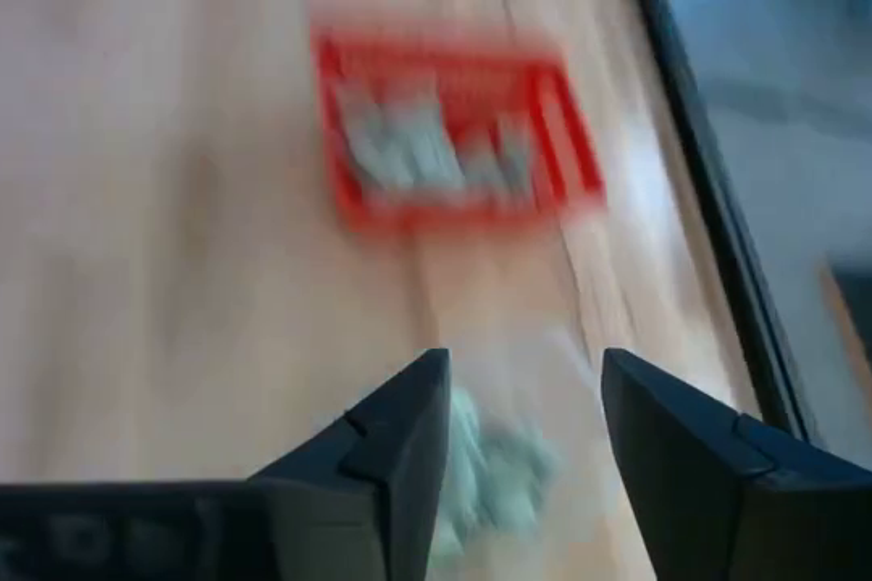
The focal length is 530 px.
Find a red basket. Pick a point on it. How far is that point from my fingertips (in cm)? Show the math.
Where the fingertips would meet: pixel (538, 377), depth ≈ 10.9 cm
Red basket: pixel (456, 142), depth ≈ 32.1 cm
Ahead = object depth - fingertip depth = 32.1 - 10.9 = 21.2 cm
Right of the fingertips ≈ -2.9 cm
Down from the fingertips ≈ -10.6 cm
Total distance = sqrt(ahead^2 + right^2 + down^2) = sqrt(21.2^2 + (-2.9)^2 + (-10.6)^2) = 23.9 cm
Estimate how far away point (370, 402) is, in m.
0.078
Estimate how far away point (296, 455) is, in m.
0.063
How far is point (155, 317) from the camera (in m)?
0.234
